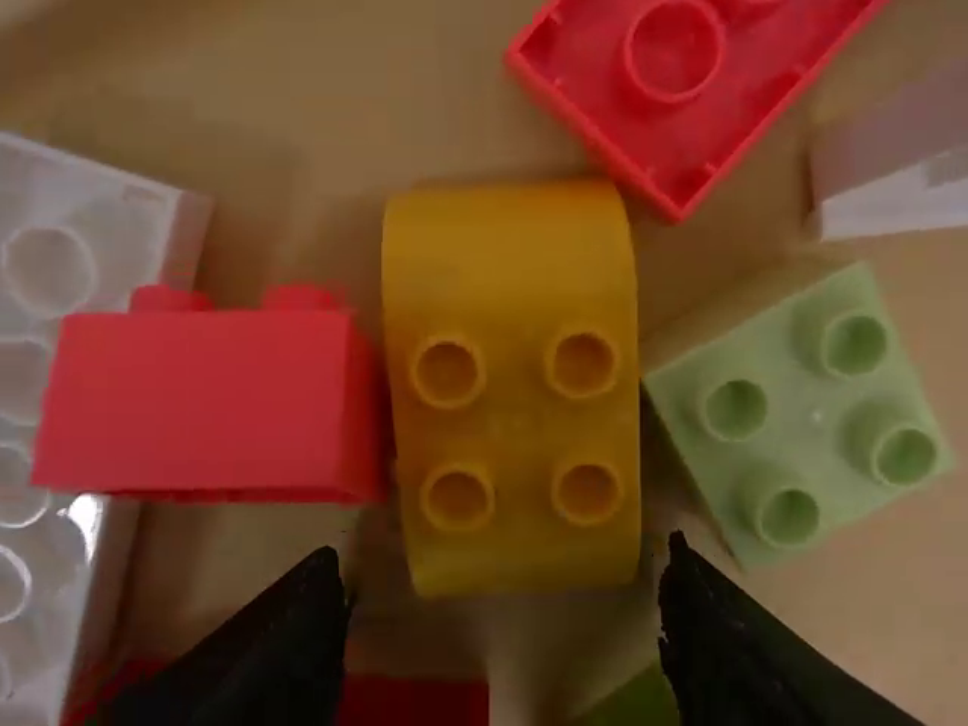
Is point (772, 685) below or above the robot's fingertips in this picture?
below
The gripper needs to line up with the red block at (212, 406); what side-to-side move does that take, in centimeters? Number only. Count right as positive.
-3.2
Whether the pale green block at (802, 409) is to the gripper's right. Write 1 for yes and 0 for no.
1
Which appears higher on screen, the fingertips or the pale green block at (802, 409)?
the pale green block at (802, 409)
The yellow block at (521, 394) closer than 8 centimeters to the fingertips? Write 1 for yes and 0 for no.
1
